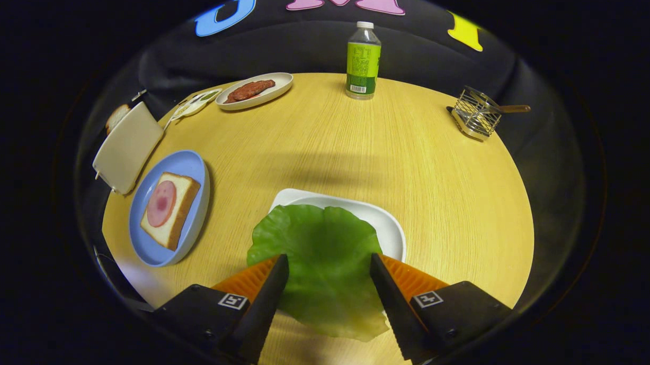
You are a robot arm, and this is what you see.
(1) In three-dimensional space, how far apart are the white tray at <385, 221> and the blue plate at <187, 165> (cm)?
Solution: 29.4 centimetres.
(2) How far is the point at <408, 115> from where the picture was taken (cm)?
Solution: 28.7 centimetres.
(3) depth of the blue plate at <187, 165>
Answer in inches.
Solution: 8.4 inches.
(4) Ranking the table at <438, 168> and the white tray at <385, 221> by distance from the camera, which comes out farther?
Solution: The table.
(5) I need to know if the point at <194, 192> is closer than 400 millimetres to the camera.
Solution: Yep.
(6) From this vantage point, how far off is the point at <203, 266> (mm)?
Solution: 136 millimetres.
